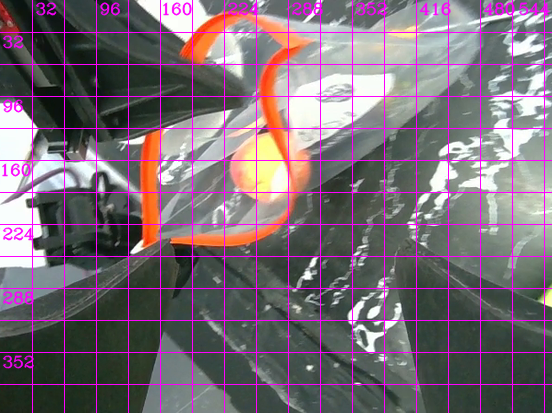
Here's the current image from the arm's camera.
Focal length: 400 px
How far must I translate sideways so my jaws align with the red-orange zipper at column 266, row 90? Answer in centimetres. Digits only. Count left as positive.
0.8

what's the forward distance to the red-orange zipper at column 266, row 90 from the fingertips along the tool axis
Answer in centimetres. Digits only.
7.1

